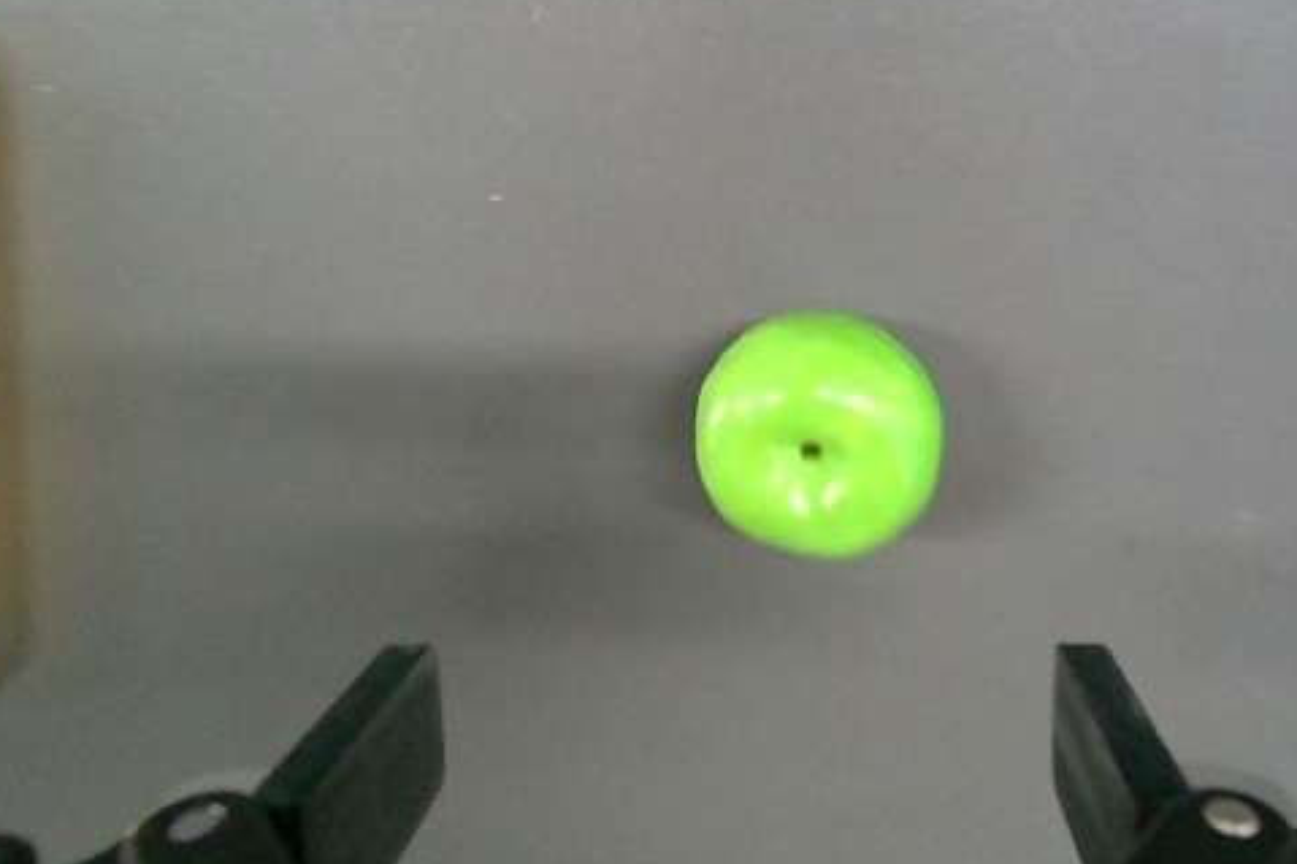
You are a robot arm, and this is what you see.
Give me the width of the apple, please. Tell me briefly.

Roughly 7.5 centimetres.

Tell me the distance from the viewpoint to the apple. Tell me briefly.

Somewhere near 30.9 centimetres.

